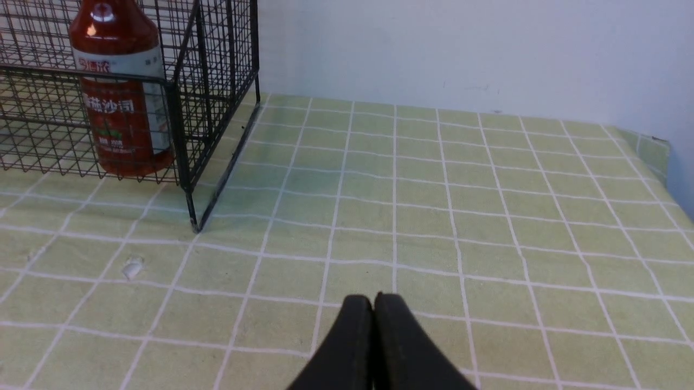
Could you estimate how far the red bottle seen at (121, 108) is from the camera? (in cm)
31.9 cm
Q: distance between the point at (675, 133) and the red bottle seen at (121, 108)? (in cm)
58.2 cm
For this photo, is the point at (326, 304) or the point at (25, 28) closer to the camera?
the point at (326, 304)
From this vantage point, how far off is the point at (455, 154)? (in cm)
49.6 cm
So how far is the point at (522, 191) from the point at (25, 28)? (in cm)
54.9 cm
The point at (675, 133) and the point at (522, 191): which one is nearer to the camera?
the point at (522, 191)
